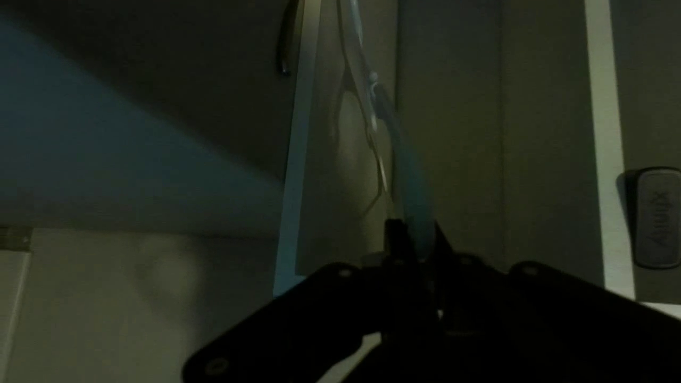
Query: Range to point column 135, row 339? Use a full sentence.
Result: The image puts point column 135, row 339 at a depth of 730 millimeters.
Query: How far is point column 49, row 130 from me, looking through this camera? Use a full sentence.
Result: The z-distance from the camera to point column 49, row 130 is 174 millimeters.
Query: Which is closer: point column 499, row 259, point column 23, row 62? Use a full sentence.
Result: Between point column 499, row 259 and point column 23, row 62, the one closer to the camera is point column 23, row 62.
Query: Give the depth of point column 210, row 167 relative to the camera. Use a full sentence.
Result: Measured from the camera, point column 210, row 167 is 219 millimeters away.
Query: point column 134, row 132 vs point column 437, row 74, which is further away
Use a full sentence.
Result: Looking at point column 134, row 132 and point column 437, row 74, the one further back is point column 437, row 74.
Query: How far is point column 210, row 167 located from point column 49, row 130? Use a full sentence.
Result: In the real scene, point column 210, row 167 and point column 49, row 130 are separated by 73 millimeters, point to point.
